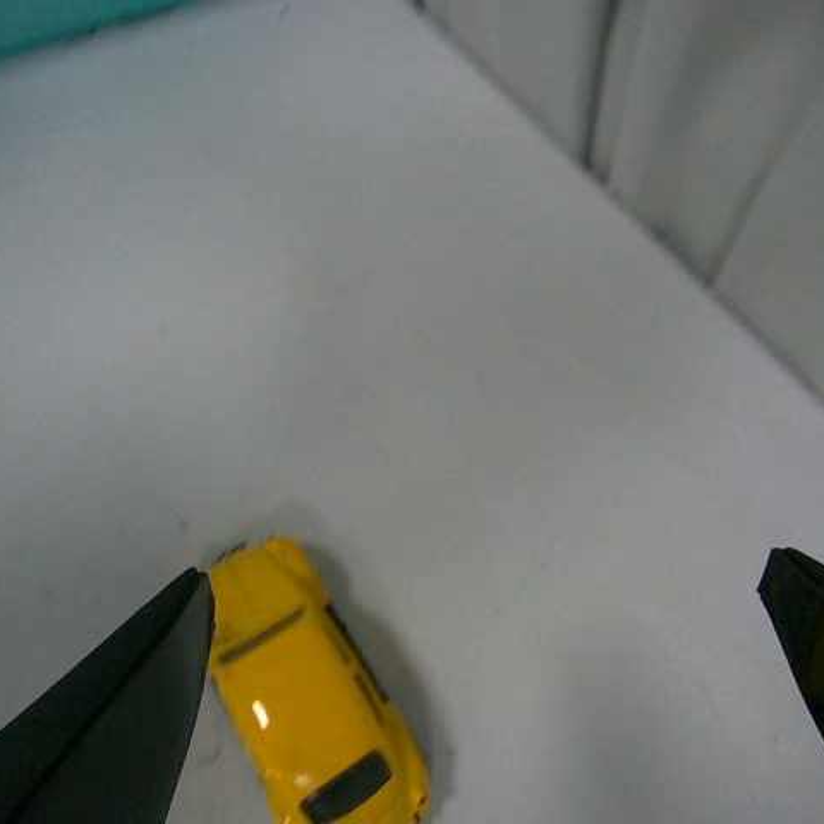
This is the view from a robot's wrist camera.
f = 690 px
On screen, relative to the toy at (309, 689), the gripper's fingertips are higher.
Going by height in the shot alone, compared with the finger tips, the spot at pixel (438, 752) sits lower.
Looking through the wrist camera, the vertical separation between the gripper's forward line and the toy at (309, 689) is 9.5 cm down.
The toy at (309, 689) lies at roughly 19.5 cm from the camera.
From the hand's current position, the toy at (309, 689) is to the left.
